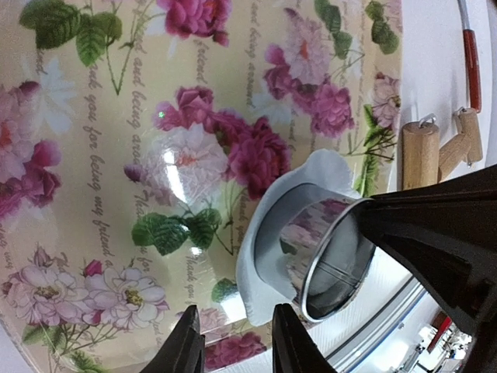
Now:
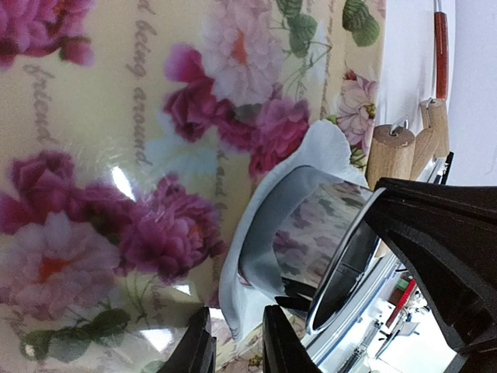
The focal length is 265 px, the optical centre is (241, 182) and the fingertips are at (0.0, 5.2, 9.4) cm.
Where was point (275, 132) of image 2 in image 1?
[327, 106]
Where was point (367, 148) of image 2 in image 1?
[396, 130]
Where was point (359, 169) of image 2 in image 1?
[391, 147]
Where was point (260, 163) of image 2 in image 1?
[317, 125]
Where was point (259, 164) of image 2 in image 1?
[317, 125]
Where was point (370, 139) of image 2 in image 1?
[398, 123]
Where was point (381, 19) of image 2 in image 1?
[399, 33]
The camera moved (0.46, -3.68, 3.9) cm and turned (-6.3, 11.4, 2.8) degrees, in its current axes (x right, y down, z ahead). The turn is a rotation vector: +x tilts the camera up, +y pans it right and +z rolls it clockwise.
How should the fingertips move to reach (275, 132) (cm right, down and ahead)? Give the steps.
Match in image 1: (327, 106)
Lens distortion: too large to triangulate
Depth by eye ≈ 8.6 cm
Right of the camera = (x − centre x) × depth ÷ focal length = (275 − 241) × 8.6 ÷ 265 = 1.1 cm
Down from the camera = (y − centre y) × depth ÷ focal length = (132 − 182) × 8.6 ÷ 265 = -1.6 cm
From the fingertips = (right, down, depth) − fingertips = (1.1, -1.6, 8.6) − (0.0, 5.2, 9.4) = (1.1, -6.8, -0.8) cm
Would closing now pinch that exact spot? no
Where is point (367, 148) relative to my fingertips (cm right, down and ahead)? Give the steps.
Match in image 1: (396, 130)
Lens distortion: too large to triangulate
Depth by eye ≈ 11.6 cm
Right of the camera ≈ 6.0 cm
Down from the camera ≈ -1.6 cm
From the fingertips = (right, down, depth) − fingertips = (6.0, -1.6, 11.6) − (0.0, 5.2, 9.4) = (6.0, -6.8, 2.2) cm
Would closing now pinch that exact spot? no
